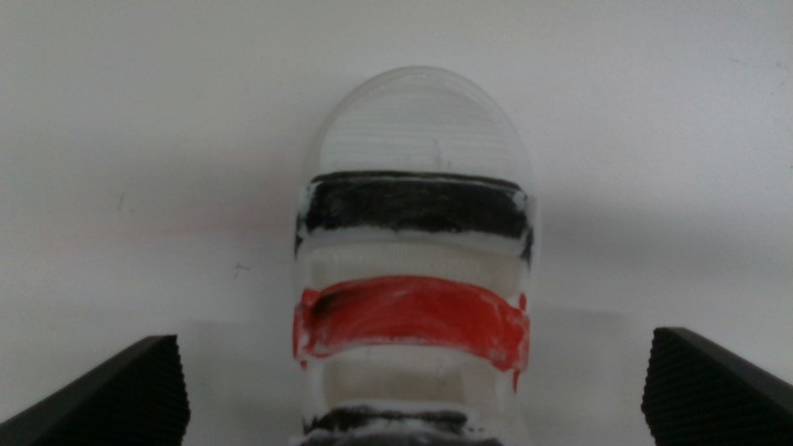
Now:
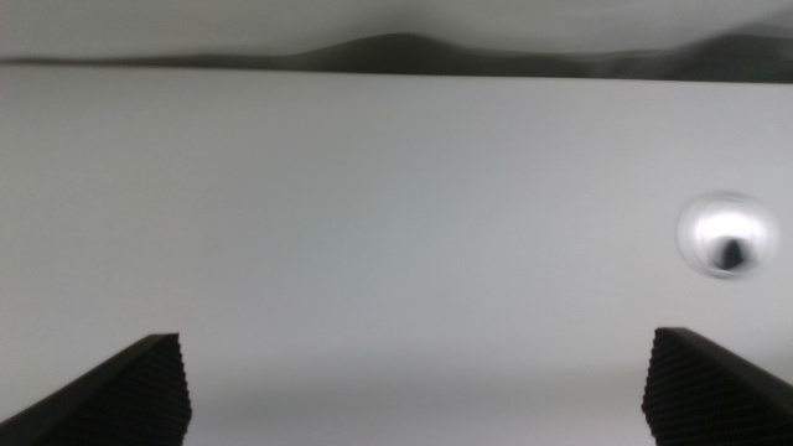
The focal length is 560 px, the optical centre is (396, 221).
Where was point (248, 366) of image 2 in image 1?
out of view
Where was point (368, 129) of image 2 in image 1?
out of view
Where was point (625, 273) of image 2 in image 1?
out of view
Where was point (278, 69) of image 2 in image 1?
out of view
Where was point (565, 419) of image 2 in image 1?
out of view
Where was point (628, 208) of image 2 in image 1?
out of view
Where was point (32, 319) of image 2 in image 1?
out of view
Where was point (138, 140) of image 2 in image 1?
out of view
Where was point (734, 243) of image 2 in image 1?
out of view
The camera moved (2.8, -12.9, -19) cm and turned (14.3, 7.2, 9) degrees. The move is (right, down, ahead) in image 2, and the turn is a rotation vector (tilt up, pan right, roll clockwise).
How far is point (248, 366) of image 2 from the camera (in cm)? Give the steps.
Match in image 1: out of view, so can't triangulate
Depth by eye ≈ 34.2 cm
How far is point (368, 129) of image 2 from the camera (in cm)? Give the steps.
Match in image 1: out of view, so can't triangulate
Depth by eye ≈ 36.3 cm
